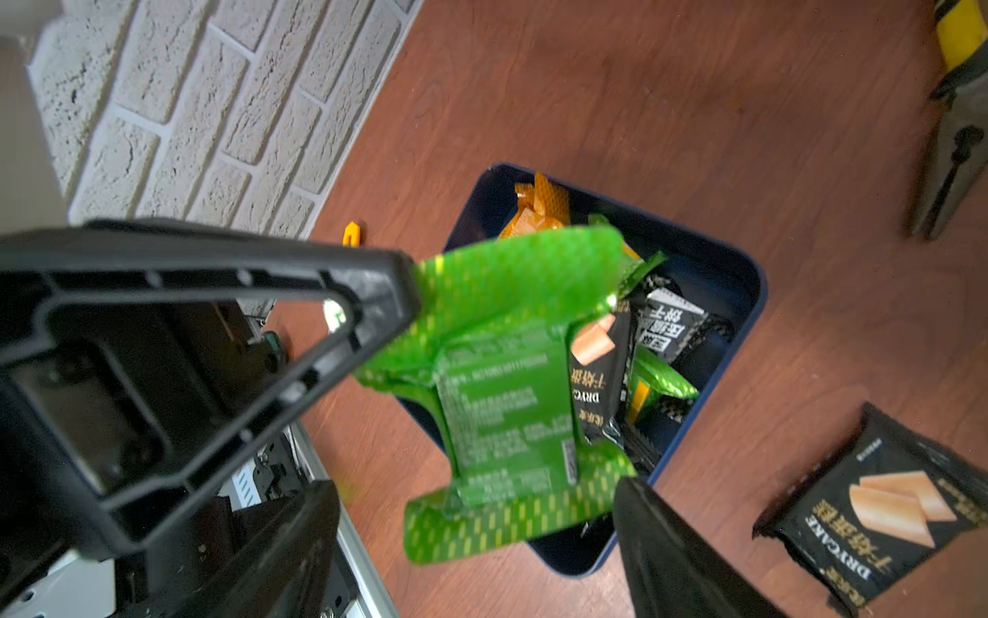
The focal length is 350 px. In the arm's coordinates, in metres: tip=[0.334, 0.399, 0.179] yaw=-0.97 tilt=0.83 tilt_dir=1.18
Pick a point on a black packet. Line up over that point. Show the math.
Black packet: pixel (890, 481)
Spot straight below the gripper: (609, 432)
Gap right in the picture ≈ 0.126 m
Gap up in the picture ≈ -0.010 m
Picture right, in the arm's axes = (cos(yaw), sin(yaw)) = (cos(-0.97), sin(-0.97)) = (0.565, -0.825)
Picture up, in the arm's axes = (-sin(yaw), cos(yaw)) = (0.825, 0.565)
Move = gap right * picture right + gap up * picture up = 0.126 * (0.565, -0.825) + (-0.010) * (0.825, 0.565) = (0.063, -0.110) m
Target = tip + move = (0.334, 0.399) + (0.063, -0.110) = (0.397, 0.289) m
Distance to move = sqrt(0.063^2 + (-0.110)^2) = 0.127 m
Lined up before the move (within 0.02 m)? 0.127 >= 0.02, so no
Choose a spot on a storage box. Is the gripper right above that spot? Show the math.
Storage box: pixel (718, 277)
Spot straight below the gripper: (609, 432)
Gap right in the picture ≈ 0.073 m
Gap up in the picture ≈ 0.091 m
Picture right, in the arm's axes = (cos(yaw), sin(yaw)) = (cos(-0.97), sin(-0.97)) = (0.565, -0.825)
Picture up, in the arm's axes = (-sin(yaw), cos(yaw)) = (0.825, 0.565)
Move = gap right * picture right + gap up * picture up = 0.073 * (0.565, -0.825) + 0.091 * (0.825, 0.565) = (0.116, -0.009) m
Target = tip + move = (0.334, 0.399) + (0.116, -0.009) = (0.450, 0.390) m
Distance to move = sqrt(0.116^2 + (-0.009)^2) = 0.116 m
Lined up (within 0.02 m)? 0.116 >= 0.02, so no
